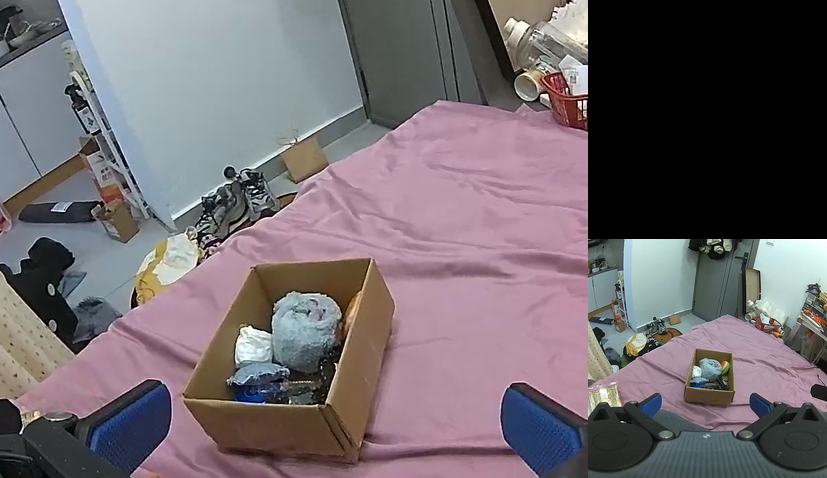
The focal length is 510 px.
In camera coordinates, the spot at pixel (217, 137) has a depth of 6 feet.
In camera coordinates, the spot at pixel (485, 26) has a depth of 3 feet.
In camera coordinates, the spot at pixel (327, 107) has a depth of 6 feet.
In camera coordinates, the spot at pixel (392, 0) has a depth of 5 feet.
